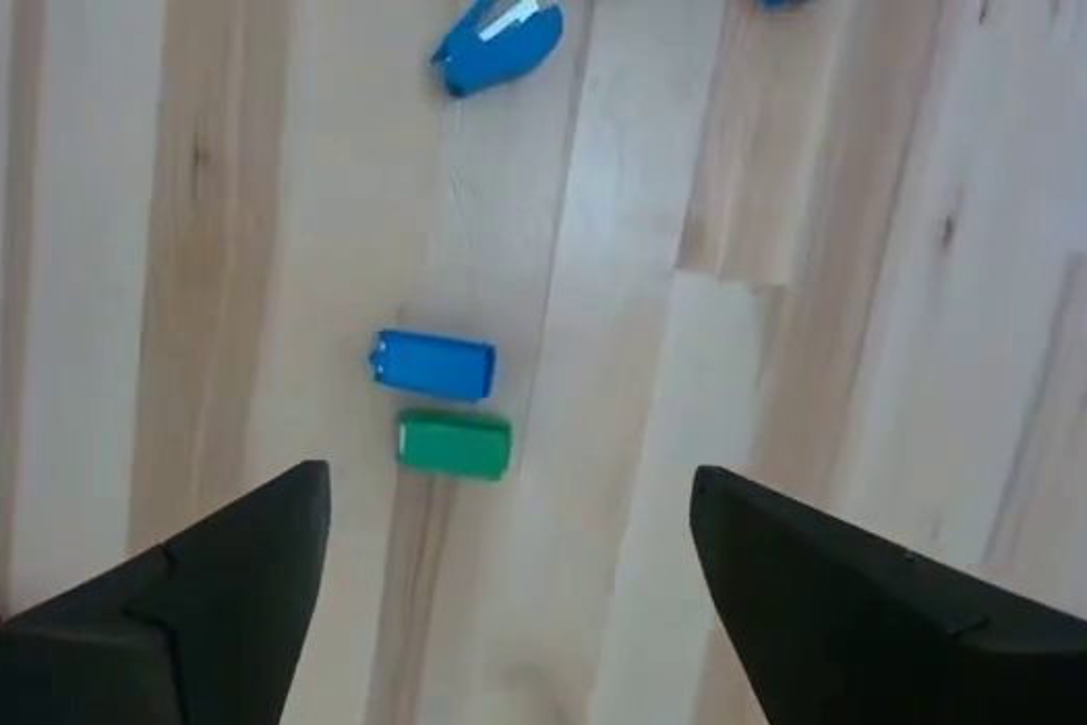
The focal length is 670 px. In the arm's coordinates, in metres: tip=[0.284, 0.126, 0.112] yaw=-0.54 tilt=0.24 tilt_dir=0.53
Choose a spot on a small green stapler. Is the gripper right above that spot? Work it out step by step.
Small green stapler: at (454, 444)
Spot straight below the gripper: (446, 384)
Offset right in the picture: about 0.002 m
Offset up in the picture: about -0.020 m
Picture right, in the arm's axes = (cos(yaw), sin(yaw)) = (cos(-0.54), sin(-0.54)) = (0.858, -0.514)
Picture up, in the arm's axes = (-sin(yaw), cos(yaw)) = (0.514, 0.858)
Move = offset right * picture right + offset up * picture up = 0.002 * (0.858, -0.514) + (-0.020) * (0.514, 0.858) = (-0.009, -0.018) m
Target = tip + move = (0.284, 0.126) + (-0.009, -0.018) = (0.275, 0.108) m
Distance to move = sqrt((-0.009)^2 + (-0.018)^2) = 0.02012 m
Lined up (within 0.02 m)? 0.02012 >= 0.02, so no
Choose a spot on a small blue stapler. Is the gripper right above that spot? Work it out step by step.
Small blue stapler: at (433, 363)
Spot straight below the gripper: (446, 384)
Offset right in the picture: about -0.004 m
Offset up in the picture: about 0.007 m
Picture right, in the arm's axes = (cos(yaw), sin(yaw)) = (cos(-0.54), sin(-0.54)) = (0.858, -0.514)
Picture up, in the arm's axes = (-sin(yaw), cos(yaw)) = (0.514, 0.858)
Move = offset right * picture right + offset up * picture up = -0.004 * (0.858, -0.514) + 0.007 * (0.514, 0.858) = (0.000, 0.008) m
Target = tip + move = (0.284, 0.126) + (0.000, 0.008) = (0.284, 0.134) m
Distance to move = sqrt(0.000^2 + 0.008^2) = 0.008 m
Lined up (within 0.02 m)? 0.008 < 0.02, so yes
